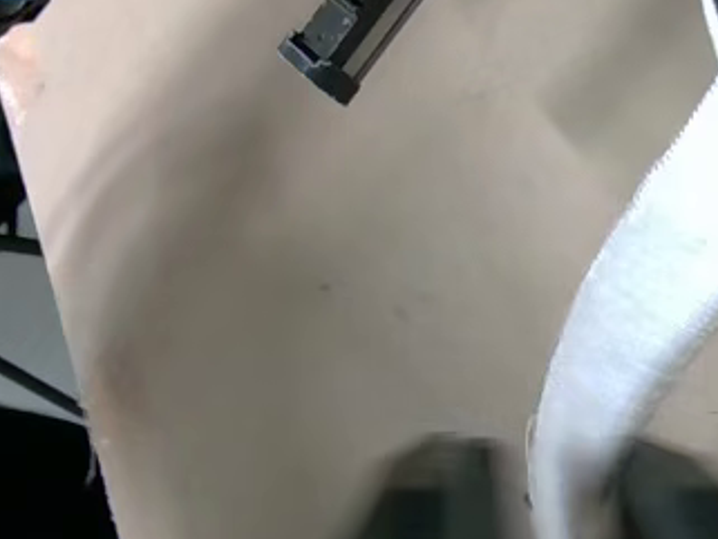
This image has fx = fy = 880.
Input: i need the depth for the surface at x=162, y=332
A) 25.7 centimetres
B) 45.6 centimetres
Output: A) 25.7 centimetres
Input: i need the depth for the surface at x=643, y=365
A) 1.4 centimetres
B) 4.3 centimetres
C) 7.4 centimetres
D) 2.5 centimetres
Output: C) 7.4 centimetres
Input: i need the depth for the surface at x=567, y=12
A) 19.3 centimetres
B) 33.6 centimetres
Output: A) 19.3 centimetres
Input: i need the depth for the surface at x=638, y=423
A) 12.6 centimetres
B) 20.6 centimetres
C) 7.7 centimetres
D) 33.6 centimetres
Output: C) 7.7 centimetres
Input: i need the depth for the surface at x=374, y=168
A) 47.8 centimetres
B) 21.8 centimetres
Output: B) 21.8 centimetres
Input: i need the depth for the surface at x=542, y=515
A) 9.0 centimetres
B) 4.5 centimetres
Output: A) 9.0 centimetres
